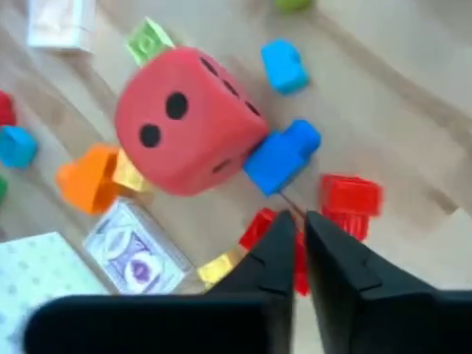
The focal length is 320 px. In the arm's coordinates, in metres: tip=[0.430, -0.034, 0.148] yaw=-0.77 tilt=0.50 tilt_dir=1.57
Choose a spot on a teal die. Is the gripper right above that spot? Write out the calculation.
Teal die: at (15, 146)
Going straight down, the gripper lands at: (346, 204)
Error right in the image ≈ -0.342 m
Error up in the image ≈ 0.047 m
Image right, in the arm's axes = (cos(yaw), sin(yaw)) = (cos(-0.77), sin(-0.77)) = (0.718, -0.696)
Image up, in the arm's axes = (-sin(yaw), cos(yaw)) = (0.696, 0.718)
Move = error right * image right + error up * image up = -0.342 * (0.718, -0.696) + 0.047 * (0.696, 0.718) = (-0.213, 0.272) m
Goal = tip + move = (0.430, -0.034) + (-0.213, 0.272) = (0.217, 0.238) m
Distance to move = sqrt((-0.213)^2 + 0.272^2) = 0.345 m
Lined up (within 0.02 m)? 0.345 >= 0.02, so no
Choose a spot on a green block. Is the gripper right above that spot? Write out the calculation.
Green block: at (150, 42)
Going straight down, the gripper lands at: (346, 204)
Error right in the image ≈ -0.171 m
Error up in the image ≈ 0.132 m
Image right, in the arm's axes = (cos(yaw), sin(yaw)) = (cos(-0.77), sin(-0.77)) = (0.718, -0.696)
Image up, in the arm's axes = (-sin(yaw), cos(yaw)) = (0.696, 0.718)
Move = error right * image right + error up * image up = -0.171 * (0.718, -0.696) + 0.132 * (0.696, 0.718) = (-0.031, 0.214) m
Goal = tip + move = (0.430, -0.034) + (-0.031, 0.214) = (0.399, 0.180) m
Distance to move = sqrt((-0.031)^2 + 0.214^2) = 0.216 m
Lined up (within 0.02 m)? 0.216 >= 0.02, so no
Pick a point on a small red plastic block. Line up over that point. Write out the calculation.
Small red plastic block: at (262, 219)
Going straight down, the gripper lands at: (346, 204)
Error right in the image ≈ -0.065 m
Error up in the image ≈ -0.015 m
Image right, in the arm's axes = (cos(yaw), sin(yaw)) = (cos(-0.77), sin(-0.77)) = (0.718, -0.696)
Image up, in the arm's axes = (-sin(yaw), cos(yaw)) = (0.696, 0.718)
Move = error right * image right + error up * image up = -0.065 * (0.718, -0.696) + (-0.015) * (0.696, 0.718) = (-0.057, 0.034) m
Goal = tip + move = (0.430, -0.034) + (-0.057, 0.034) = (0.373, 0.000) m
Distance to move = sqrt((-0.057)^2 + 0.034^2) = 0.066 m
Already lined up (within 0.02 m)? 0.066 >= 0.02, so no
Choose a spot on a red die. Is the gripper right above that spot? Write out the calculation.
Red die: at (192, 126)
Going straight down, the gripper lands at: (346, 204)
Error right in the image ≈ -0.092 m
Error up in the image ≈ 0.049 m
Image right, in the arm's axes = (cos(yaw), sin(yaw)) = (cos(-0.77), sin(-0.77)) = (0.718, -0.696)
Image up, in the arm's axes = (-sin(yaw), cos(yaw)) = (0.696, 0.718)
Move = error right * image right + error up * image up = -0.092 * (0.718, -0.696) + 0.049 * (0.696, 0.718) = (-0.032, 0.099) m
Goal = tip + move = (0.430, -0.034) + (-0.032, 0.099) = (0.398, 0.065) m
Distance to move = sqrt((-0.032)^2 + 0.099^2) = 0.104 m
Lined up (within 0.02 m)? 0.104 >= 0.02, so no
